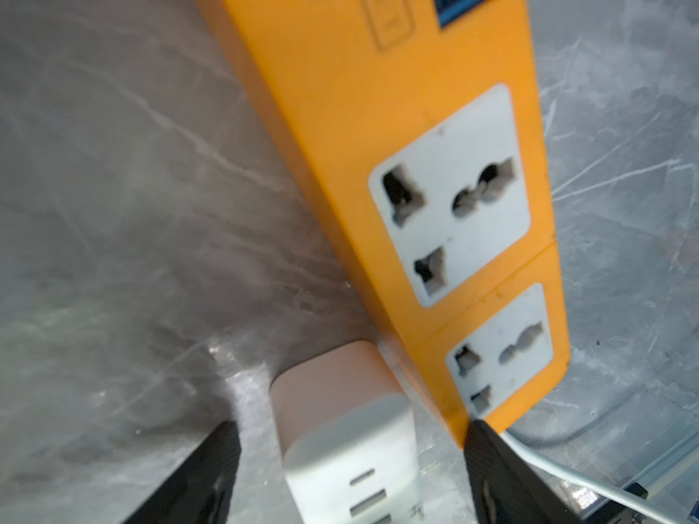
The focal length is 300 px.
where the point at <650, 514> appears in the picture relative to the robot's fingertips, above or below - below
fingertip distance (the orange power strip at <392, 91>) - 3.5 inches
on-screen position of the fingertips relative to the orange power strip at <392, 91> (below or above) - below
